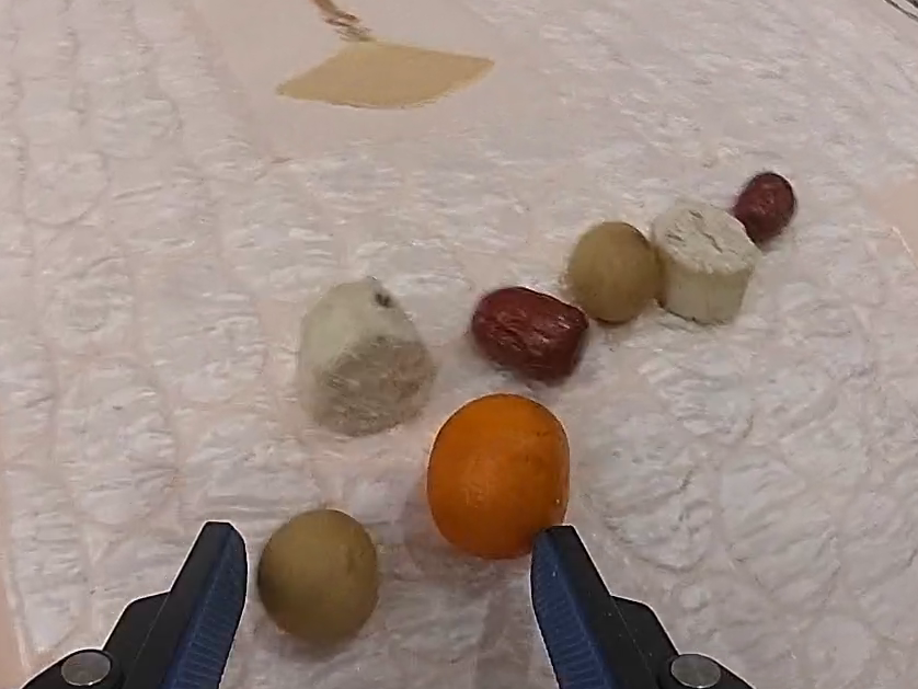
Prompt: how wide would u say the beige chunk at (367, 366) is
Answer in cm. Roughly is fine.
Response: Approx. 3 cm

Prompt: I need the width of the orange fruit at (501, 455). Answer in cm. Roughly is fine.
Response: Approx. 3 cm

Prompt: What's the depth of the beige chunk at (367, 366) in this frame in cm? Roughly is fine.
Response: Approx. 14 cm

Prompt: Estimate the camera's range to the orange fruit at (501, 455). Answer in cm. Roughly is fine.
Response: Approx. 12 cm

